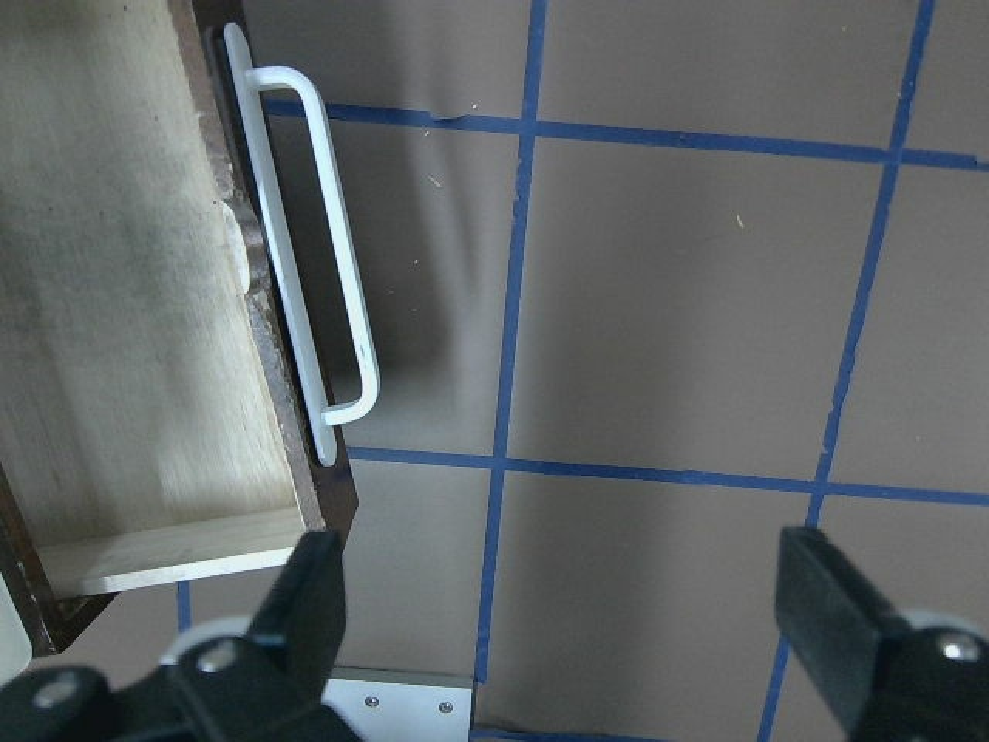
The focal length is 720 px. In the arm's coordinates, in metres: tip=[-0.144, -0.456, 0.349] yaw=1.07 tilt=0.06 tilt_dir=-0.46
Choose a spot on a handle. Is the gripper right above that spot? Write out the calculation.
Handle: pixel (252, 81)
Where the gripper would land: (533, 292)
Error right in the picture ≈ -0.123 m
Error up in the picture ≈ 0.121 m
Picture right, in the arm's axes = (cos(yaw), sin(yaw)) = (cos(1.07), sin(1.07)) = (0.480, 0.877)
Picture up, in the arm's axes = (-sin(yaw), cos(yaw)) = (-0.877, 0.480)
Move = error right × picture right + error up × picture up = -0.123 × (0.480, 0.877) + 0.121 × (-0.877, 0.480) = (-0.165, -0.050) m
Goal = tip + move = (-0.144, -0.456) + (-0.165, -0.050) = (-0.309, -0.506) m
Length of the move = √((-0.165)² + (-0.050)²) = 0.172 m
Lined up (within 0.02 m)? 0.172 ≥ 0.02, so no
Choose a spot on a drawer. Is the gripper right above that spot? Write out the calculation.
Drawer: pixel (159, 462)
Where the gripper would land: (533, 292)
Error right in the picture ≈ -0.215 m
Error up in the picture ≈ -0.074 m
Picture right, in the arm's axes = (cos(yaw), sin(yaw)) = (cos(1.07), sin(1.07)) = (0.480, 0.877)
Picture up, in the arm's axes = (-sin(yaw), cos(yaw)) = (-0.877, 0.480)
Move = error right × picture right + error up × picture up = -0.215 × (0.480, 0.877) + (-0.074) × (-0.877, 0.480) = (-0.038, -0.224) m
Goal = tip + move = (-0.144, -0.456) + (-0.038, -0.224) = (-0.182, -0.680) m
Length of the move = √((-0.038)² + (-0.224)²) = 0.227 m
Lined up (within 0.02 m)? 0.227 ≥ 0.02, so no
